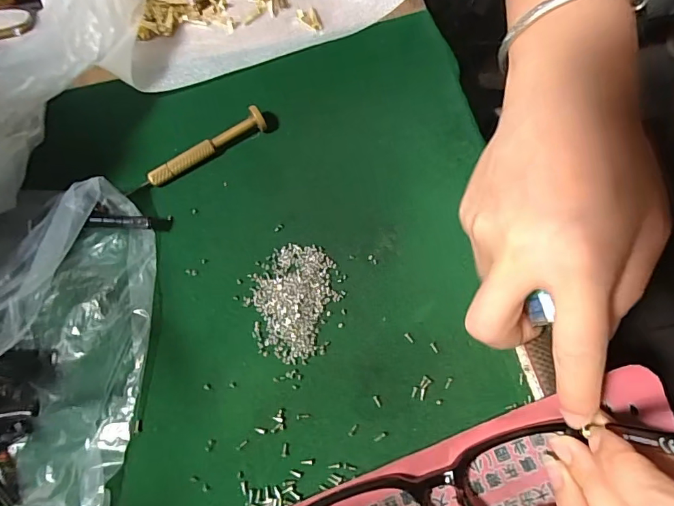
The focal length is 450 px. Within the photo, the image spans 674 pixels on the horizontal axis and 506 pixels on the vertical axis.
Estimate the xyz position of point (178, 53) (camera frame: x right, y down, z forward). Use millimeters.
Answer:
(-103, -130, 292)

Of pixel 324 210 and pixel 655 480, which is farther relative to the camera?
pixel 324 210

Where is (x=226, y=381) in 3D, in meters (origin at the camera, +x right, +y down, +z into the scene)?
(-0.055, 0.064, 0.224)

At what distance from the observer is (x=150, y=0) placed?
1.004 feet

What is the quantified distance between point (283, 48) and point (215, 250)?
14.1cm

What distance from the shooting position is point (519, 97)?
0.192 m

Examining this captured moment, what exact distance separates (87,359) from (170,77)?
6.84 inches

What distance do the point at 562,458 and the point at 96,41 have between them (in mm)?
309

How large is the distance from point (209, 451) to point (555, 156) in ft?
0.657

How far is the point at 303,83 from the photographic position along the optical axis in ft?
0.924

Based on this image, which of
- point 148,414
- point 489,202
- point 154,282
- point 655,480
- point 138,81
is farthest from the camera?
point 138,81

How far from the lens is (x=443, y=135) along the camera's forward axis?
26.5cm

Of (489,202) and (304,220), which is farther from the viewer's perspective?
(304,220)

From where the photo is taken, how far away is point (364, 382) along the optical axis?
22.1 centimetres

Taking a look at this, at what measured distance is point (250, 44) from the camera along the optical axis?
0.293 meters

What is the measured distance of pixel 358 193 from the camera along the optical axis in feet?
0.837

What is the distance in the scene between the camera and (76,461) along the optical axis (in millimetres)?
209

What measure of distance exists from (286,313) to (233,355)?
3.4cm

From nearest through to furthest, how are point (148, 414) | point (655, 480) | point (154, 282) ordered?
point (655, 480)
point (148, 414)
point (154, 282)

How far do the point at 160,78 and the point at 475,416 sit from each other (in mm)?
265

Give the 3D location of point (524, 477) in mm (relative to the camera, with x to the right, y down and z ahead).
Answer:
(84, 101, 202)

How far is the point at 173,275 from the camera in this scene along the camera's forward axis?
0.244 m

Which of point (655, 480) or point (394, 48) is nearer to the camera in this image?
point (655, 480)
